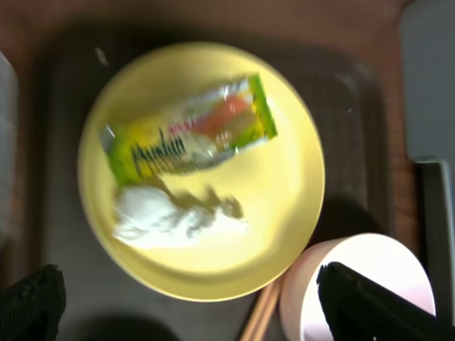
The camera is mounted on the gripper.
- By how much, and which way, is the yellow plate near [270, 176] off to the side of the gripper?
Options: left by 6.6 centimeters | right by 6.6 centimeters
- right by 6.6 centimeters
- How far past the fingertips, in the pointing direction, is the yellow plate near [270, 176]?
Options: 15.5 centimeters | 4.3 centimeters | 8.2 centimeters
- 15.5 centimeters
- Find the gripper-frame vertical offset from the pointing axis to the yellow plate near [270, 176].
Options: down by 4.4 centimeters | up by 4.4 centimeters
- down by 4.4 centimeters
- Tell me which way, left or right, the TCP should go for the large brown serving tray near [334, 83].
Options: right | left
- right
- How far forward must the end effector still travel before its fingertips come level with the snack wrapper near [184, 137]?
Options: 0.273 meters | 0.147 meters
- 0.147 meters
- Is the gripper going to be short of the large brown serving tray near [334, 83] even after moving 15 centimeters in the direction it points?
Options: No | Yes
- Yes
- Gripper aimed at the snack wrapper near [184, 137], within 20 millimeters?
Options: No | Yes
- Yes
